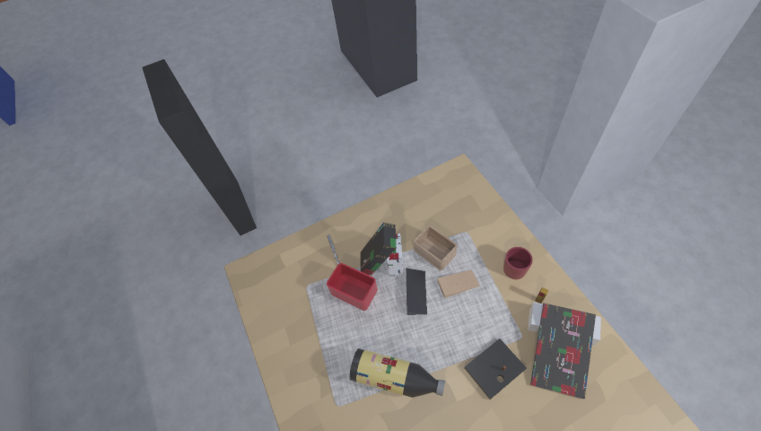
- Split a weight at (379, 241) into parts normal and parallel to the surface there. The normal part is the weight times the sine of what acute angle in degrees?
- ~28 degrees
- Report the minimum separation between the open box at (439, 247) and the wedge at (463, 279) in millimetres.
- ~23 millimeters
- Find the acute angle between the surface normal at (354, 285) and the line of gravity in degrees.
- ~0 degrees
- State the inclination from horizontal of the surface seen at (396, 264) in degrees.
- ~89 degrees
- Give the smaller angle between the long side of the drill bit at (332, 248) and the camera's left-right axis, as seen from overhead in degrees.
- ~69 degrees
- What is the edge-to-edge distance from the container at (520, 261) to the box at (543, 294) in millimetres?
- ~50 millimeters
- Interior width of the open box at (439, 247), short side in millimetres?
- ~54 millimeters
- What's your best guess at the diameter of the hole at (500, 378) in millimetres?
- ~15 millimeters
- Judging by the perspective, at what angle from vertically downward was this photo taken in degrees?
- ~33 degrees
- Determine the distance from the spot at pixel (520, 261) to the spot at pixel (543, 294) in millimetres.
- ~115 millimeters
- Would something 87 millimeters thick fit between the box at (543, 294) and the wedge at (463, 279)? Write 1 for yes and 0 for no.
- 1
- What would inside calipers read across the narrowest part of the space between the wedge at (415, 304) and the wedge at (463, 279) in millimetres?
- ~28 millimeters
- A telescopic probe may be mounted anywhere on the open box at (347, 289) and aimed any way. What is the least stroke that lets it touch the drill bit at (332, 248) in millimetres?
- ~21 millimeters
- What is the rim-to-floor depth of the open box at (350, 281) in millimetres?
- ~50 millimeters
